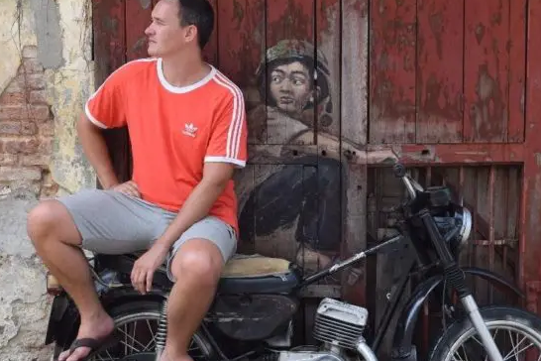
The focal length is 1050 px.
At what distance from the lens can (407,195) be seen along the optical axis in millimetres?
4659

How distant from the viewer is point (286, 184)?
15.7 feet

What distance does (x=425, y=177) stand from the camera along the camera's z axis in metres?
4.81

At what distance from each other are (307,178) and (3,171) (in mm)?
1365

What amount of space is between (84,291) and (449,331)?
5.13 ft

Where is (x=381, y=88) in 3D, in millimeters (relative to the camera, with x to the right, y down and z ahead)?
(504, -414, 4706)

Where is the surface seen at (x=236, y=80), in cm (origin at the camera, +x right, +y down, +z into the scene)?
(-15, -45, 472)

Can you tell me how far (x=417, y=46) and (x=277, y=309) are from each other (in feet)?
4.37

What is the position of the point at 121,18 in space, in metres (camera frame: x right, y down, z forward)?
(-0.66, -0.72, 4.68)

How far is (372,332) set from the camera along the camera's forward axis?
15.9 feet

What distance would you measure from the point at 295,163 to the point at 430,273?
2.57ft

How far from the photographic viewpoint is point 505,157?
4.73m

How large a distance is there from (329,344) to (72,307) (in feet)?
3.67

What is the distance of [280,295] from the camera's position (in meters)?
4.45

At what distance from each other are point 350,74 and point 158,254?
1.19 m

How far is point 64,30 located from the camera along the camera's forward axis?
468cm

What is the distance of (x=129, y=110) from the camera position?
4.54 m

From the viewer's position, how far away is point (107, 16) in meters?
4.68
